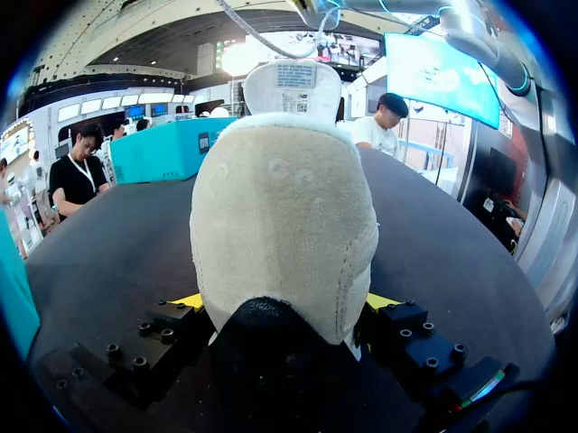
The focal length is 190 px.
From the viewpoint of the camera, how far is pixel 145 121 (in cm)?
192.1

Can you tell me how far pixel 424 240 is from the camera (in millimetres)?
199

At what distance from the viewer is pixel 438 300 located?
119 mm

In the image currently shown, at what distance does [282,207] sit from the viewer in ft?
0.171

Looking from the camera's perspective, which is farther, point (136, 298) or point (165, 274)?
point (165, 274)

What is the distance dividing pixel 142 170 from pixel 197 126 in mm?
185

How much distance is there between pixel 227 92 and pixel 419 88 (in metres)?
5.971

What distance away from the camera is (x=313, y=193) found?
0.051 metres

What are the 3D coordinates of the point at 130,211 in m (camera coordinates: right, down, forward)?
(-0.281, -0.017, 0.258)

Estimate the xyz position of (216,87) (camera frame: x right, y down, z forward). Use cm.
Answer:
(-236.6, -446.8, 490.9)

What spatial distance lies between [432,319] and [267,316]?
14.3cm

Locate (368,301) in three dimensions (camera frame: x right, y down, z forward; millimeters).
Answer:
(41, 41, 84)

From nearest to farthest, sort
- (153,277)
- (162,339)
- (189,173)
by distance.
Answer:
(162,339), (153,277), (189,173)

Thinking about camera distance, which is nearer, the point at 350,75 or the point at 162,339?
the point at 162,339

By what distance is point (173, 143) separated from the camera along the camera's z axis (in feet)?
1.114

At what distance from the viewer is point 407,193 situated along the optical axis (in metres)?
0.337

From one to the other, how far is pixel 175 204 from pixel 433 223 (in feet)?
1.370

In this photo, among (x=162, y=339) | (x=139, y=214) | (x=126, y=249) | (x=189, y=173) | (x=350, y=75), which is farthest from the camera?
(x=350, y=75)

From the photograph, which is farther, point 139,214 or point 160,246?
point 139,214

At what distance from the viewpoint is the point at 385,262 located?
170mm

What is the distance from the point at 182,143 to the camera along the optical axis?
351mm

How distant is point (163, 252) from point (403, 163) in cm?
76.1

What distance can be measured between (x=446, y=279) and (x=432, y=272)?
0.78 inches
